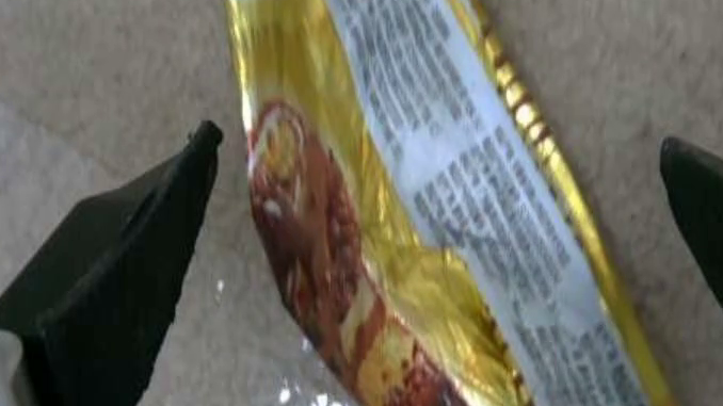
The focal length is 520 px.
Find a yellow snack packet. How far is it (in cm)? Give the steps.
Pixel: (413, 206)
Edge pixels: (255, 223), (532, 100)
Span in the image = sqrt((532 - 255)**2 + (223 - 100)**2) = 303 px
Physical span ~ 6.7 cm
Depth = focal length * physical span / span in the image = 520 * 6.7 / 303 = 11.5 cm
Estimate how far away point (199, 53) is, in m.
0.15
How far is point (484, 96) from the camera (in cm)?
12.5
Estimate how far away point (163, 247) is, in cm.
9.5
